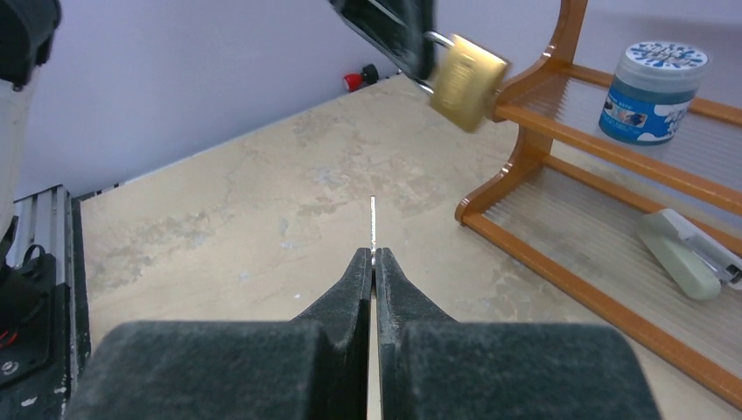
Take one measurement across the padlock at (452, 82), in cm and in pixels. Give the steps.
Real span ~ 4.7 cm
Edges: (438, 111), (473, 43)
Span in the image = sqrt((473 - 438)**2 + (111 - 43)**2) = 76 px
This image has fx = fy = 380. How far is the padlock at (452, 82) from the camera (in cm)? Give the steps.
Distance = focal length * real span / span in the image = 380 * 4.7 / 76 = 23.5 cm
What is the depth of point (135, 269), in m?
0.512
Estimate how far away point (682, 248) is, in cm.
39.1
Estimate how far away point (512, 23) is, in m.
0.595
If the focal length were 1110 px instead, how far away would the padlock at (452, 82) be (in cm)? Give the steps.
Distance = focal length * real span / span in the image = 1110 * 4.7 / 76 = 68.6 cm
